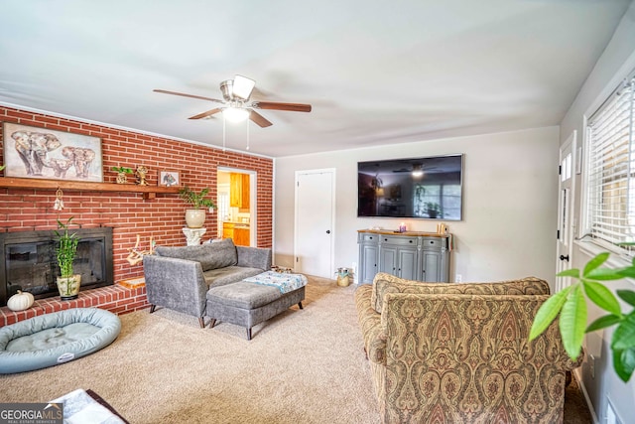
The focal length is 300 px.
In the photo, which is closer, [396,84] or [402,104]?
[396,84]

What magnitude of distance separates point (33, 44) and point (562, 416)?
3749 mm

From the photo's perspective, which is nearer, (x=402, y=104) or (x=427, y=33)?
(x=427, y=33)

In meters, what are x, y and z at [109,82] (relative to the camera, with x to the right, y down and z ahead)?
(-1.69, -1.05, 2.40)

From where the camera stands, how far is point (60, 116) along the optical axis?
129 inches

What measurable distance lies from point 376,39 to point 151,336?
3197 mm

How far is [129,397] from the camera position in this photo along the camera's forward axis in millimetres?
1995

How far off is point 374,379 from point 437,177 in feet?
9.96

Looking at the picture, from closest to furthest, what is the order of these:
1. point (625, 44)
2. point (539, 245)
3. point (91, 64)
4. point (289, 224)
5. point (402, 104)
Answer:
point (625, 44) → point (91, 64) → point (402, 104) → point (539, 245) → point (289, 224)

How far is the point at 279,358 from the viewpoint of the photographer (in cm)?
251

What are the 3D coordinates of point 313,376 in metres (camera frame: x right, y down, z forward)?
(-0.03, 1.26, 2.26)

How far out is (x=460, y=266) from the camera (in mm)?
4102

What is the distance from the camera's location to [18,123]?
3.00 metres

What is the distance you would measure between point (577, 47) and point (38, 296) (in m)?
5.12

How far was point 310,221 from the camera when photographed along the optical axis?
5508 millimetres

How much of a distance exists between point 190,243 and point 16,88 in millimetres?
2458

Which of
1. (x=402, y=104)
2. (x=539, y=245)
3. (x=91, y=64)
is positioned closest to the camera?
(x=91, y=64)

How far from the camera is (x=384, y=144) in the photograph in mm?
4605

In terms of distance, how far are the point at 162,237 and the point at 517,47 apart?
14.5 ft

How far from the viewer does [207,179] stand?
480 cm

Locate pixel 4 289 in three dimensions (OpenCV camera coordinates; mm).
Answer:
(-3135, 775, 2965)

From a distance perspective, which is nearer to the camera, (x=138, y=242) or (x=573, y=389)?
(x=573, y=389)

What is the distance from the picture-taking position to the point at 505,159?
3816 mm
